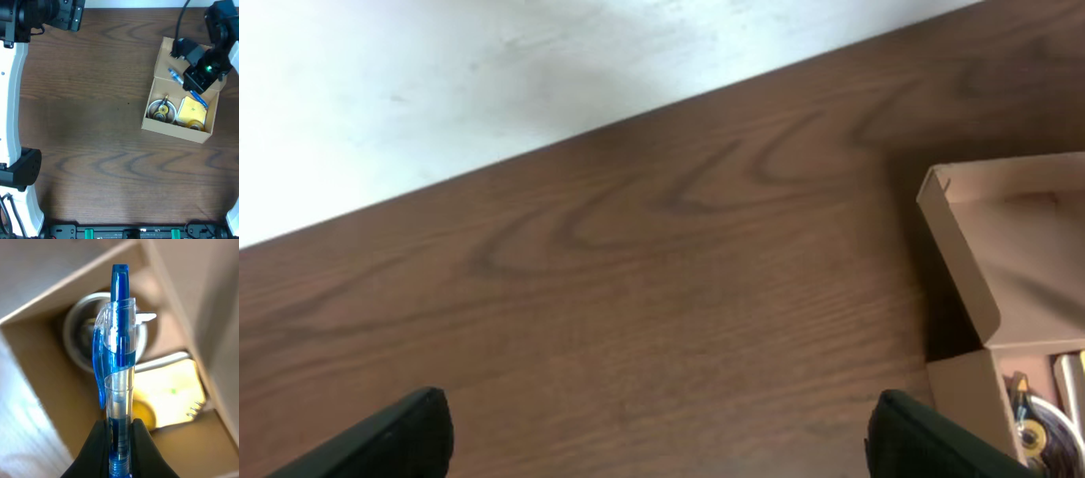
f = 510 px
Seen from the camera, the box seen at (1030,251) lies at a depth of 16.6 inches.
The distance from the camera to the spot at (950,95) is 21.2 inches.
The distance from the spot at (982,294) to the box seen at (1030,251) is 4.0 inches.
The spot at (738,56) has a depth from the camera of 20.3 inches.
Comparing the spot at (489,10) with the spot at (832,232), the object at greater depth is the spot at (832,232).
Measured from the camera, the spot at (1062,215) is 17.6 inches away.
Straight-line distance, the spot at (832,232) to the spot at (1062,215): 7.5 inches.
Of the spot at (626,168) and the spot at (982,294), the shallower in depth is the spot at (982,294).
